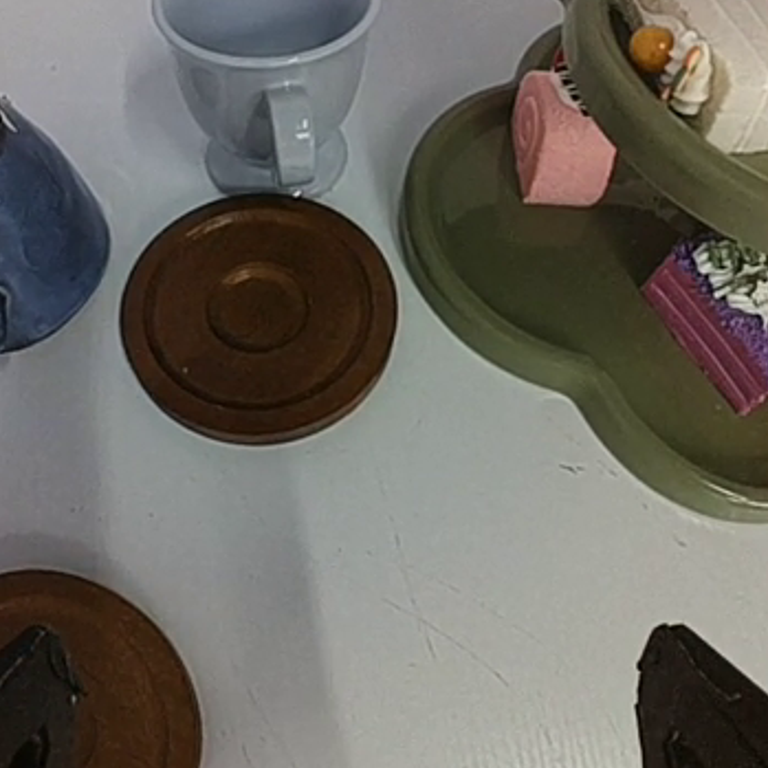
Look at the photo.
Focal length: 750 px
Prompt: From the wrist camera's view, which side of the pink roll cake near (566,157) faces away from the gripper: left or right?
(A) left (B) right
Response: (B) right

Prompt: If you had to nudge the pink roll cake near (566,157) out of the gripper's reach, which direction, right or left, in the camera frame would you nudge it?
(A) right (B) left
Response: (A) right

